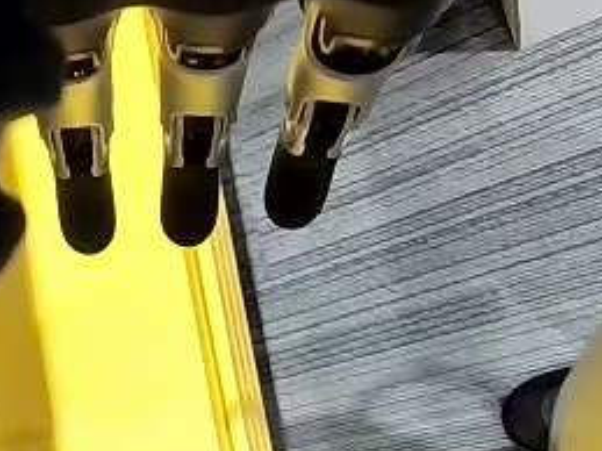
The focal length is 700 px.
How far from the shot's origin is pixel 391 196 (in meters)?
0.67

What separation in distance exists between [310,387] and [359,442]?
2.63 inches

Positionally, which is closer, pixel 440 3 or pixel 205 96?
pixel 440 3

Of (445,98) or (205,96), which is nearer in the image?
(205,96)

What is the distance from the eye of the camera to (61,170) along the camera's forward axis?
142mm

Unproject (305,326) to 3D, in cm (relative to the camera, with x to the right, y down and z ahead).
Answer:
(0.5, 9.5, 66.9)

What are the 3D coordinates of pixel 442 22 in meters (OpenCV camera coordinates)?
(0.114, -0.168, 0.684)

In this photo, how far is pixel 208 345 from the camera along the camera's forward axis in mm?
473

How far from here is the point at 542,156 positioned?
0.62 metres

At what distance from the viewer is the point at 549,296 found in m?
0.60

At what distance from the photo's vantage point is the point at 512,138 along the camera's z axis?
2.080 feet

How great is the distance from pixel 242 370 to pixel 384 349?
0.19 metres

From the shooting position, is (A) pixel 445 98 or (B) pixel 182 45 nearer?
(B) pixel 182 45

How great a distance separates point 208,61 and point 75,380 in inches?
15.90

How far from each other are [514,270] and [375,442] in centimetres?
18.1

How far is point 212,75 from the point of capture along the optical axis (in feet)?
0.41

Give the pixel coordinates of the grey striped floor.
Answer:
(470, 303)

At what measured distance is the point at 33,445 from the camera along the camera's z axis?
46.6cm
